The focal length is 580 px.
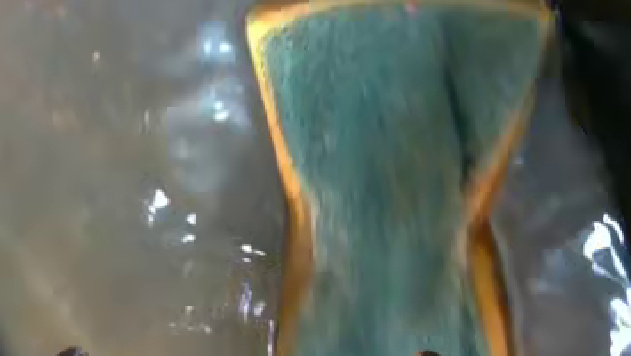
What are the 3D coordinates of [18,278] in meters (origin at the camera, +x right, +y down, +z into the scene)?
(-0.086, 0.029, 0.159)

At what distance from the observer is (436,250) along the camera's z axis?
133 mm

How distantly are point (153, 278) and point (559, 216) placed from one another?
0.328 ft

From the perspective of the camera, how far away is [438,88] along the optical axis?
4.88 inches

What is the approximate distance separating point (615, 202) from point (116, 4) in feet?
0.389

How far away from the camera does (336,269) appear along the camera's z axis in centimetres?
13.8

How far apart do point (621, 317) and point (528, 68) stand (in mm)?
61

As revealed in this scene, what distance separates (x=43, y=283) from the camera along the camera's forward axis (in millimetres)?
158

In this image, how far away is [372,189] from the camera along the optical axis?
0.432ft

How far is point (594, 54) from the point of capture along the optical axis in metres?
0.118

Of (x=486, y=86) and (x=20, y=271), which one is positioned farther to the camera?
(x=20, y=271)

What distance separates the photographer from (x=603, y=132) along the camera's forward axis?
0.408ft

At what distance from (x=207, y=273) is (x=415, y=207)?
56 mm

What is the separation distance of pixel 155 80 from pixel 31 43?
34mm

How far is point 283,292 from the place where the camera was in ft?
0.481

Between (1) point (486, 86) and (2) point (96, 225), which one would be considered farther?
(2) point (96, 225)

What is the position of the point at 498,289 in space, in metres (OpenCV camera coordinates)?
(0.041, 0.025, 0.137)

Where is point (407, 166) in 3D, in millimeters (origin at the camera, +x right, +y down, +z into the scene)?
(20, -3, 129)

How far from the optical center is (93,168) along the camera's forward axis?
14.4 centimetres

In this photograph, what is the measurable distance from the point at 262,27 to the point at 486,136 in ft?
0.175
